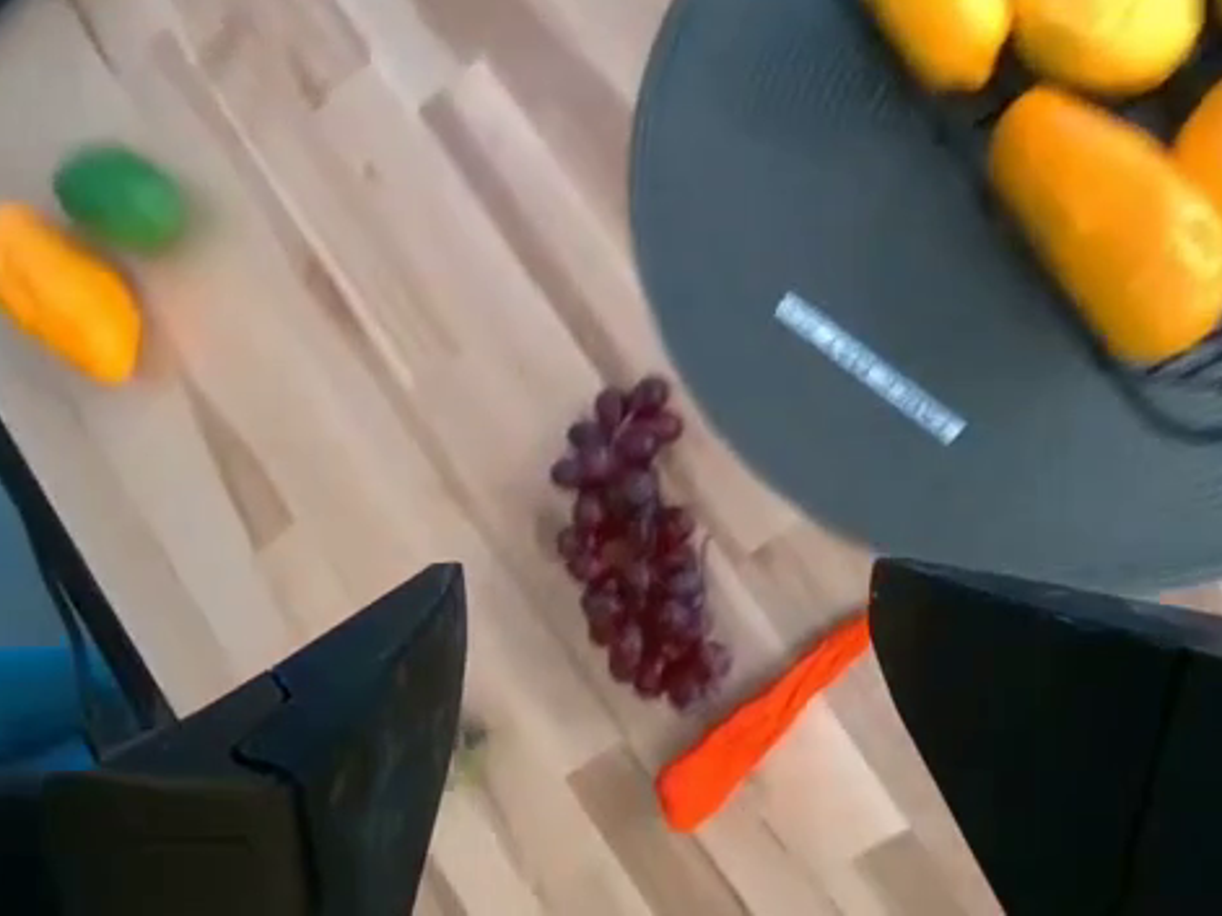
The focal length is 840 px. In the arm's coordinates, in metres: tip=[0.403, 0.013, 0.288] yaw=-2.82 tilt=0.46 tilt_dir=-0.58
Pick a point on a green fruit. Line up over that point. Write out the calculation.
Green fruit: at (120, 198)
Spot straight below the gripper: (803, 488)
Gap right in the picture ~ -0.338 m
Gap up in the picture ~ 0.146 m
Picture right, in the arm's axes = (cos(yaw), sin(yaw)) = (cos(-2.82), sin(-2.82)) = (-0.949, -0.316)
Picture up, in the arm's axes = (-sin(yaw), cos(yaw)) = (0.316, -0.949)
Move = gap right * picture right + gap up * picture up = -0.338 * (-0.949, -0.316) + 0.146 * (0.316, -0.949) = (0.367, -0.032) m
Target = tip + move = (0.403, 0.013) + (0.367, -0.032) = (0.770, -0.019) m
Distance to move = sqrt(0.367**2 + (-0.032)**2) = 0.368 m
Lined up to begin with (within 0.02 m)? 0.368 >= 0.02, so no
